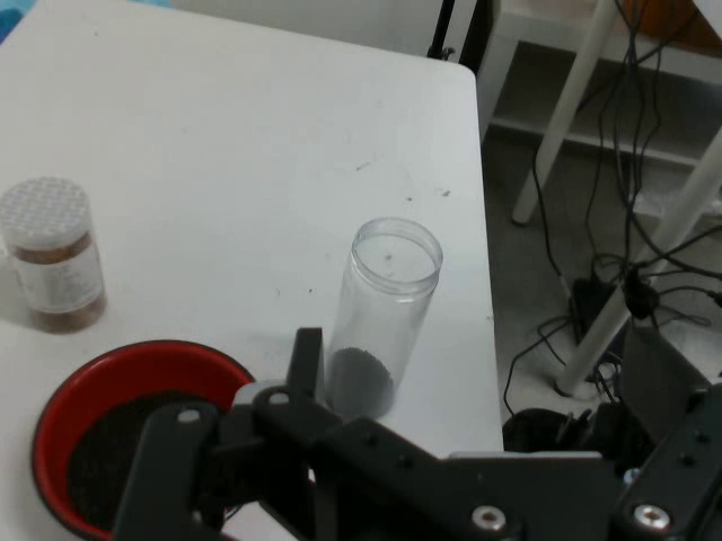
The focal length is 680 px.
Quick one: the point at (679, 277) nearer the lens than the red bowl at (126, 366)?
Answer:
No
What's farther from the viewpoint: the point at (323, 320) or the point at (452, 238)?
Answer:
The point at (452, 238)
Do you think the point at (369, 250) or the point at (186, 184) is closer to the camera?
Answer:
The point at (369, 250)
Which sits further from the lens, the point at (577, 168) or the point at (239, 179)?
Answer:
The point at (577, 168)
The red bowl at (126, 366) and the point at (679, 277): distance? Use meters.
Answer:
Roughly 1.289 m
